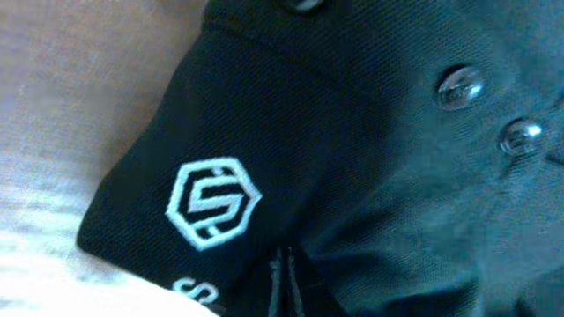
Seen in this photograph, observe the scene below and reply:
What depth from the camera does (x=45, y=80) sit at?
0.09 meters

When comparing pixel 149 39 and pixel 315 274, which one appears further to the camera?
pixel 149 39

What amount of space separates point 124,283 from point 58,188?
0.04m

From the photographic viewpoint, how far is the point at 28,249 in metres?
0.09

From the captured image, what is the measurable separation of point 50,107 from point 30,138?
0.45 inches

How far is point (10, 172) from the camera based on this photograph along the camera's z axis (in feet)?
0.29

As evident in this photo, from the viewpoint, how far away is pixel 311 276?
0.07 meters

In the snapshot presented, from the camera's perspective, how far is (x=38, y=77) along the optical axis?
0.09 meters

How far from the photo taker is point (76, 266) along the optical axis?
9.7 centimetres

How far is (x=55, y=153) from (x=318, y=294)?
92 millimetres

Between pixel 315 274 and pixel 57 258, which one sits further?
pixel 57 258

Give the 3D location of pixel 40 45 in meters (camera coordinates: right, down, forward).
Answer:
(-0.075, -0.035, 0.088)

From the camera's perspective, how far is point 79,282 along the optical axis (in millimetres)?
98

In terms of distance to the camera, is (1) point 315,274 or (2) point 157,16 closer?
(1) point 315,274

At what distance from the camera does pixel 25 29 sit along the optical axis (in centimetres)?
8.6

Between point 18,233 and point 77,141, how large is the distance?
0.112 feet

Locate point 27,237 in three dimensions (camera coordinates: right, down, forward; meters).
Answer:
(-0.083, 0.025, 0.091)
